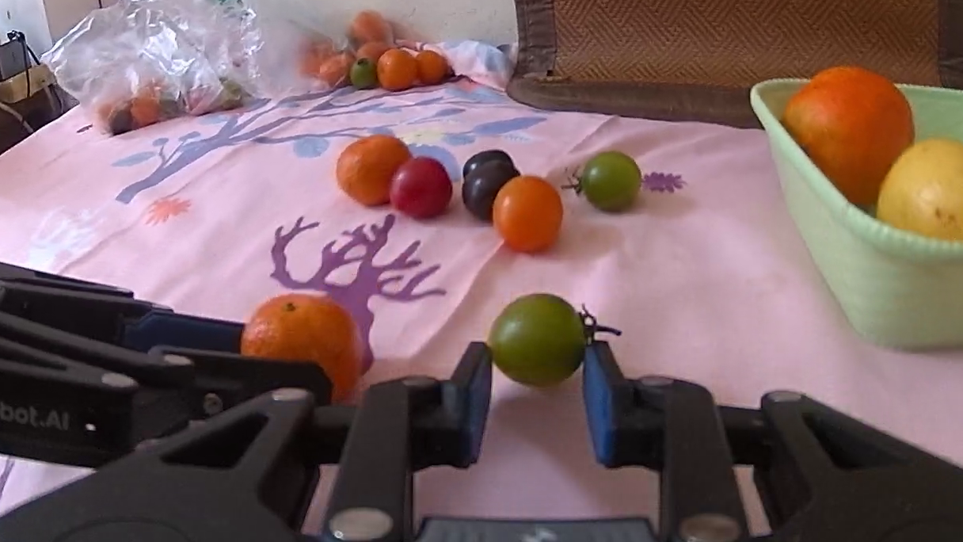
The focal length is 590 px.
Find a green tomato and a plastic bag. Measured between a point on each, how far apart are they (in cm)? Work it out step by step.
Green tomato: pixel (536, 338), depth ≈ 14.3 cm
Plastic bag: pixel (197, 42), depth ≈ 50.6 cm
Difference in the image plane ≈ 39.5 cm
Depth difference = 50.6 - 14.3 = 36.3 cm
Straight-line distance = √(difference in the image plane² + depth difference²) = √(39.5² + 36.3²) = 53.6 cm
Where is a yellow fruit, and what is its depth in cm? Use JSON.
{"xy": [941, 188], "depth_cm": 16.5}
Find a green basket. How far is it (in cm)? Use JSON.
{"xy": [905, 288], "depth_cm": 15.6}
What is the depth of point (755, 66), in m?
0.432
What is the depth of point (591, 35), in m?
0.492
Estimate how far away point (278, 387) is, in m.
0.140
